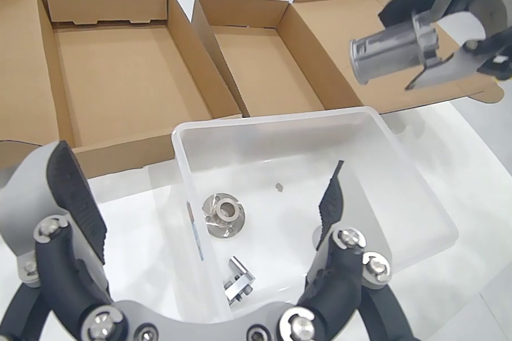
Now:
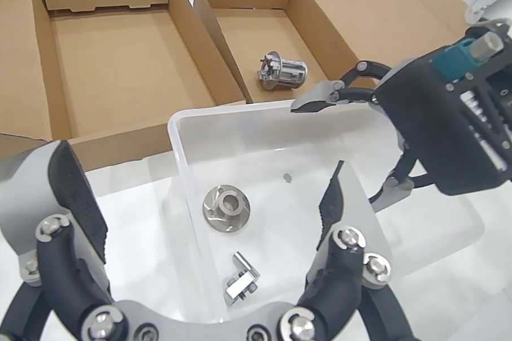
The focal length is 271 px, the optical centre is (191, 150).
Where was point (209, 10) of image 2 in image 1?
[208, 27]
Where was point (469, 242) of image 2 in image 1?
[445, 247]
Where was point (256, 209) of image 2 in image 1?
[250, 216]
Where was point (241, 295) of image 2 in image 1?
[238, 296]
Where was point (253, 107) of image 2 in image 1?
[249, 121]
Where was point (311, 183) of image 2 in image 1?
[301, 192]
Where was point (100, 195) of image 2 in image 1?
[103, 201]
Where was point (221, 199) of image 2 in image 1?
[218, 206]
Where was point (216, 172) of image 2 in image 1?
[212, 181]
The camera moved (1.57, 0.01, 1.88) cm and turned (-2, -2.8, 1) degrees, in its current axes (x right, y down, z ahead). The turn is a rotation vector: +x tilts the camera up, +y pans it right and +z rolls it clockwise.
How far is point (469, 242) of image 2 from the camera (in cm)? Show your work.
Match in image 1: (445, 247)
Lens distortion: too large to triangulate
Depth by eye ~ 24.7 cm
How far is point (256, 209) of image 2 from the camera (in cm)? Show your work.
Match in image 1: (250, 216)
Lens distortion: small
With the camera's turn undone = (250, 216) rotated by (2, 2.8, -1) degrees = (265, 206)
Disparity in x = 265 - 256 = 9 px, too small to triangulate
Depth by eye ~ 33.2 cm
